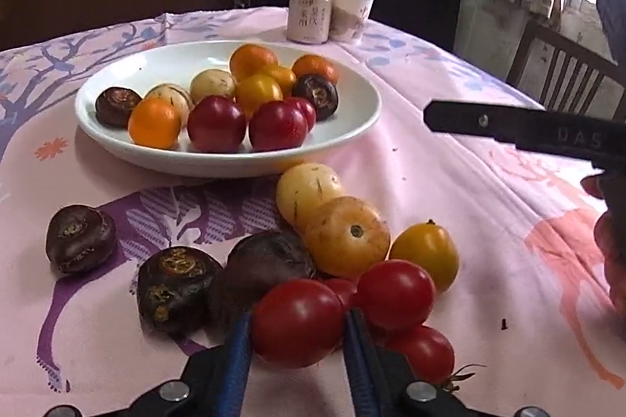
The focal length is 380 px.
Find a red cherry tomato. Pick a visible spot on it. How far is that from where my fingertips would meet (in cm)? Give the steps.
Where the fingertips would meet: pixel (295, 326), depth ≈ 13.1 cm
Red cherry tomato: pixel (296, 323), depth ≈ 11.2 cm
Forward = object depth − fingertip depth = 11.2 − 13.1 = -1.9 cm
Right of the fingertips ≈ 0.0 cm
Down from the fingertips ≈ -0.6 cm
Straight-line distance = √(forward² + right² + down²) = √((-1.9)² + 0.0² + (-0.6)²) = 2.0 cm
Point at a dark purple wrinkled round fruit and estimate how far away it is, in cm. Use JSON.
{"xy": [81, 237], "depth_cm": 17.2}
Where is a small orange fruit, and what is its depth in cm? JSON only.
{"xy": [156, 121], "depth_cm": 23.2}
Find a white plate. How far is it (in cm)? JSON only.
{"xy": [170, 62], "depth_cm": 36.1}
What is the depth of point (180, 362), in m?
0.152
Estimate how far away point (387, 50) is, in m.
0.518
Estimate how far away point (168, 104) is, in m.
0.240
